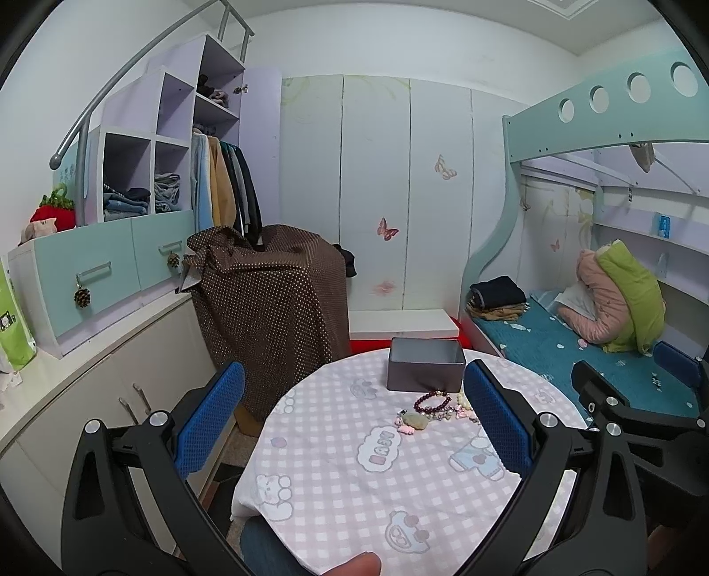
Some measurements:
Do you think the surface at (135, 268) or the surface at (357, 303) is closer to the camera? Use a full sentence. Measured from the camera, the closer of the surface at (135, 268) and the surface at (357, 303) is the surface at (135, 268).
Please determine how far apart the surface at (357, 303) and the surface at (494, 222) are. Use a full sentence. The real-world distance between the surface at (357, 303) and the surface at (494, 222) is approximately 1.01 metres.
Find the distance between the surface at (334, 155) and the camera. Use a full sentence. Seen from the camera, the surface at (334, 155) lies at a depth of 1.42 metres.
Where along the depth axis is the surface at (526, 236), counting from the camera? Use a full sentence. From the lens, the surface at (526, 236) is about 1.51 metres away.
2.6 metres — is the surface at (280, 160) closer than that to the camera? Yes or no? Yes
How far away does the surface at (494, 222) sit from the point where this was shot? Use a full sentence. The surface at (494, 222) appears at a camera distance of 1.50 metres.
